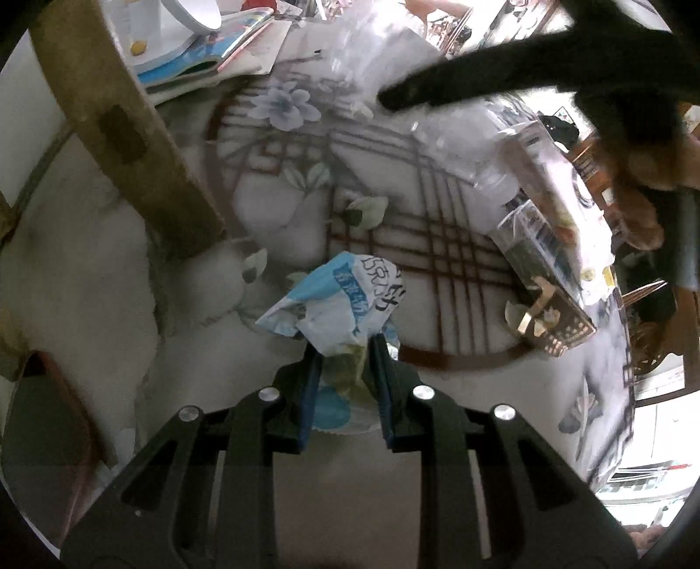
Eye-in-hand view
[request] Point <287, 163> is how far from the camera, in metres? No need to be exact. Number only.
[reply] 0.18
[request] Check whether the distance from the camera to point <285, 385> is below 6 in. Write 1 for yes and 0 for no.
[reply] 1
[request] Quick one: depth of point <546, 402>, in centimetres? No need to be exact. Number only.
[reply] 16
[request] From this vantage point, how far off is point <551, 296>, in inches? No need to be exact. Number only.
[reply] 6
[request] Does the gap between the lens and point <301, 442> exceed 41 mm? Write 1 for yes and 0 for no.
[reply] 1
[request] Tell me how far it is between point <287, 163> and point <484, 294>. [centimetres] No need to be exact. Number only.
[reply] 18
